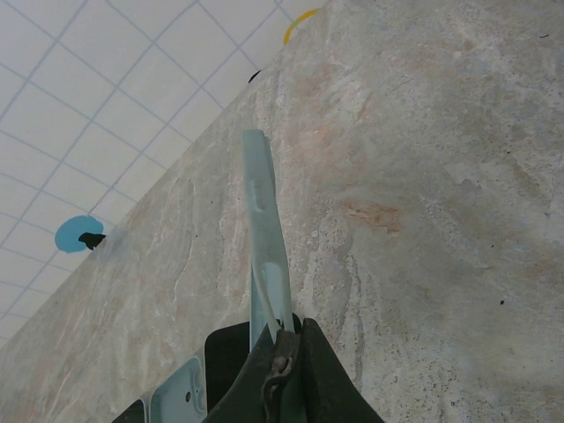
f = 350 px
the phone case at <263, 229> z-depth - 11 centimetres
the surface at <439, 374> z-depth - 18 centimetres
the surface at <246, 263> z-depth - 31 centimetres
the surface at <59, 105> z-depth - 43 centimetres
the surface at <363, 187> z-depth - 26 centimetres
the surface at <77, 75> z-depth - 41 centimetres
